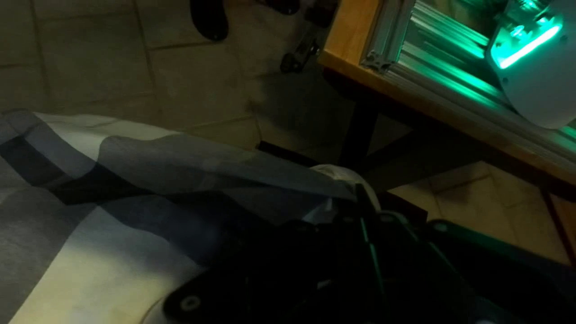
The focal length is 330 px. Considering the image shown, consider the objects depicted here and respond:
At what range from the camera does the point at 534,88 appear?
0.423 m

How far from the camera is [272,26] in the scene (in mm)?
1264

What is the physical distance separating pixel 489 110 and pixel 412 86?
0.111m

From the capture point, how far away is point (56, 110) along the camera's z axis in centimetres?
102.3

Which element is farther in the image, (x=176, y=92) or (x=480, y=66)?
(x=176, y=92)

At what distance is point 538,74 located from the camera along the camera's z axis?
16.27 inches

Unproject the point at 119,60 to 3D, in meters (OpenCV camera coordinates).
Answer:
(-0.567, -0.346, 1.097)

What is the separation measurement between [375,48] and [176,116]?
0.835 meters

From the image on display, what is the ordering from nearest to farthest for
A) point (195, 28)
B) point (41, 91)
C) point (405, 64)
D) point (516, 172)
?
point (405, 64) < point (516, 172) < point (41, 91) < point (195, 28)

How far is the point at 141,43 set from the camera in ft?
3.700

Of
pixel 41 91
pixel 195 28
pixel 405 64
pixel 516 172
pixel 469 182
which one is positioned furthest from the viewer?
pixel 469 182

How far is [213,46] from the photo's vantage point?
1.185 metres

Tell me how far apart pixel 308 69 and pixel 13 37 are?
96.6 cm

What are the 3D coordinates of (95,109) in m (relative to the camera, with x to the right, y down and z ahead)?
(-0.616, -0.173, 1.046)

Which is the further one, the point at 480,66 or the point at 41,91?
the point at 41,91

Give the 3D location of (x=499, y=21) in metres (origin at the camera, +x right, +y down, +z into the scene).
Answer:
(0.285, -0.194, 0.450)

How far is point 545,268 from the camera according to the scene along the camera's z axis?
9.8 centimetres

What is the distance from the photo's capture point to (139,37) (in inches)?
44.48

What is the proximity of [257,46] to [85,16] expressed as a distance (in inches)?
22.79

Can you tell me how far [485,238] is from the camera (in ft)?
0.373

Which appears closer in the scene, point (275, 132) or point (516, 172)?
point (516, 172)

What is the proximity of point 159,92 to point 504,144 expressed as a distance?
995mm

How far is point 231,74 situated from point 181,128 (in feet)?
0.867
